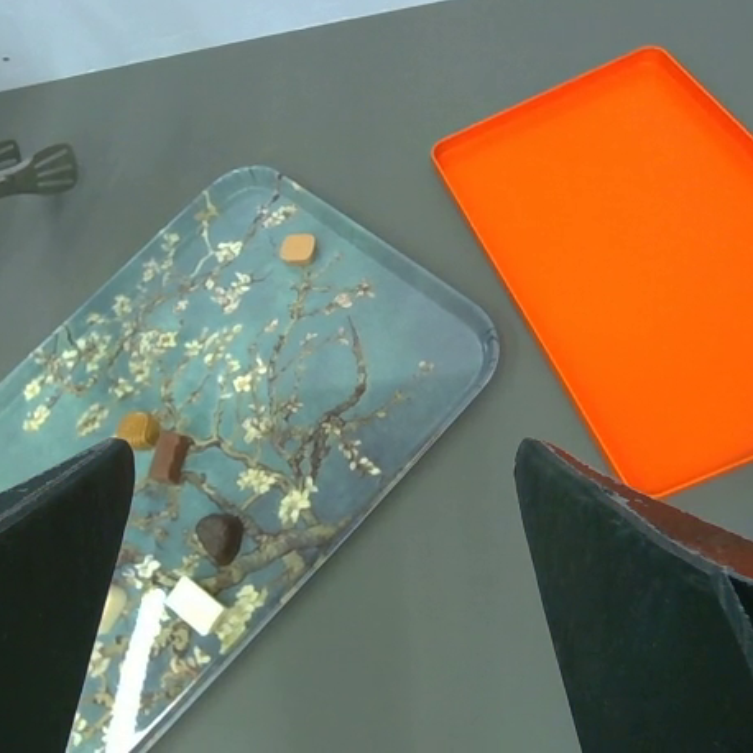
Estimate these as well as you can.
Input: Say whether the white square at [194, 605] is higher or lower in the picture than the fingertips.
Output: lower
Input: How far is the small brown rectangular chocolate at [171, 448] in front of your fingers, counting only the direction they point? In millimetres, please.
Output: 173mm
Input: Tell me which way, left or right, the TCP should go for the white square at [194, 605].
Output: left
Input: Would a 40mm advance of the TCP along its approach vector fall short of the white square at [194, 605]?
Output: yes
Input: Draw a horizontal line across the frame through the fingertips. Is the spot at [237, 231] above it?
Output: yes
